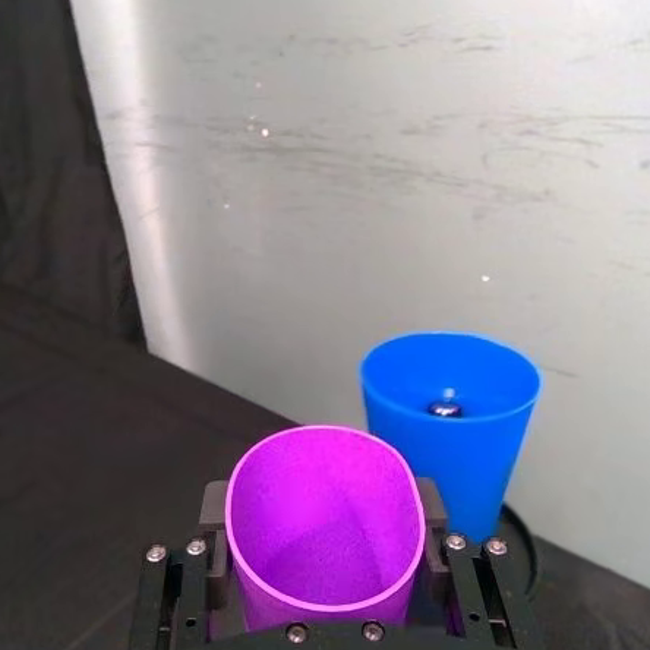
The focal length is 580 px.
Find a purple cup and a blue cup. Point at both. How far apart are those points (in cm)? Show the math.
Purple cup: pixel (324, 510), depth ~ 17.1 cm
Blue cup: pixel (417, 375), depth ~ 24.0 cm
Difference in the image plane ~ 5.5 cm
Depth difference = 24.0 - 17.1 = 6.9 cm
Distance = sqrt(difference in the image plane**2 + depth difference**2) = sqrt(5.5**2 + 6.9**2) = 8.8 cm
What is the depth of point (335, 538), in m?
0.172
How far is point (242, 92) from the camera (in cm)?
78.5
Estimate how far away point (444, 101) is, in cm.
60.8
